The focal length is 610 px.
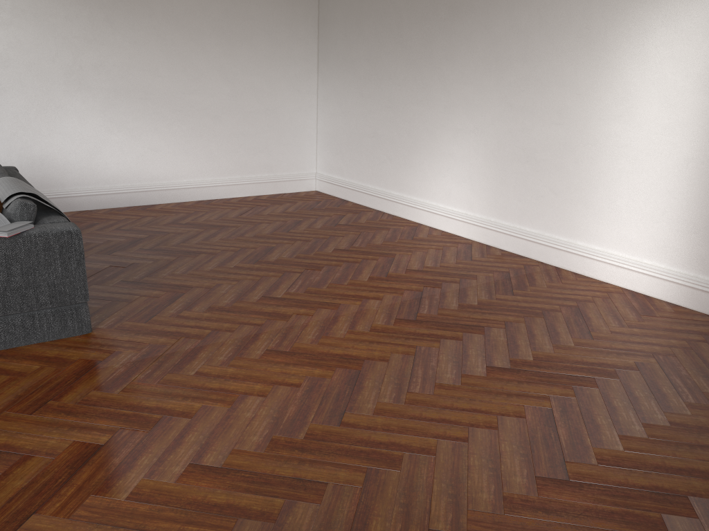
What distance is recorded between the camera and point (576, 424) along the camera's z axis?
2868 millimetres

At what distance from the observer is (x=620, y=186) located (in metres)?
4.74

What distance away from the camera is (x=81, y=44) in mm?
6335

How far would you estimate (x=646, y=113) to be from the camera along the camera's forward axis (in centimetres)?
448

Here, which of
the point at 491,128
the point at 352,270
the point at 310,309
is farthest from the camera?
the point at 491,128

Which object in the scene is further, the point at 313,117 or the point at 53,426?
the point at 313,117

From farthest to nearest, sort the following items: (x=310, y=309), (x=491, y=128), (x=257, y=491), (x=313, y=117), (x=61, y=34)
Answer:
1. (x=313, y=117)
2. (x=61, y=34)
3. (x=491, y=128)
4. (x=310, y=309)
5. (x=257, y=491)

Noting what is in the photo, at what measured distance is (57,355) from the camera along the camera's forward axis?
337cm

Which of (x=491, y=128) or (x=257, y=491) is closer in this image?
(x=257, y=491)

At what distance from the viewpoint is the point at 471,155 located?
235 inches

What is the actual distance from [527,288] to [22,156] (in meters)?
5.18

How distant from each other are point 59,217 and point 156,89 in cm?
370

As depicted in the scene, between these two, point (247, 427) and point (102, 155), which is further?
point (102, 155)

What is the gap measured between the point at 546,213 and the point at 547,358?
7.06 ft

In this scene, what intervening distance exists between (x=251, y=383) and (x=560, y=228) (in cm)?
326

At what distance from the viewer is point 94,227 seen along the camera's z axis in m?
6.06

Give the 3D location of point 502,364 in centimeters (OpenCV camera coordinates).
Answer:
(83, 48, 345)

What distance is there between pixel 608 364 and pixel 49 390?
298 centimetres

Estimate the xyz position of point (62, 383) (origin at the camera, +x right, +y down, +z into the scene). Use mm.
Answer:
(-1461, 524, 3073)

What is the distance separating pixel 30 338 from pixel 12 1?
4131 mm

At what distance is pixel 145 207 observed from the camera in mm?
7010

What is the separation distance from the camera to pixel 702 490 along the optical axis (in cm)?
243

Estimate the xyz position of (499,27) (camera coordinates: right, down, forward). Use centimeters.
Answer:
(129, -224, 545)
